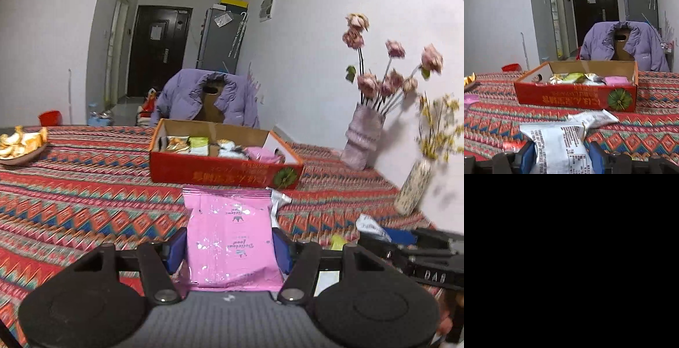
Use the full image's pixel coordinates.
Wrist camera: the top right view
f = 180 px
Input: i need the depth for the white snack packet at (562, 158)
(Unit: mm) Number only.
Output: 117
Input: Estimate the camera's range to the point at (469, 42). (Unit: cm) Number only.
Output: 329.7
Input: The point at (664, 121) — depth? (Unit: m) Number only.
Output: 0.362
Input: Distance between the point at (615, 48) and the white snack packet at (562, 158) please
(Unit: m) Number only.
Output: 1.251
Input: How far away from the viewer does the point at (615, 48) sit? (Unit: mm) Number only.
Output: 1279
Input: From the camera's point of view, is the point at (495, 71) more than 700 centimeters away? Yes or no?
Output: no
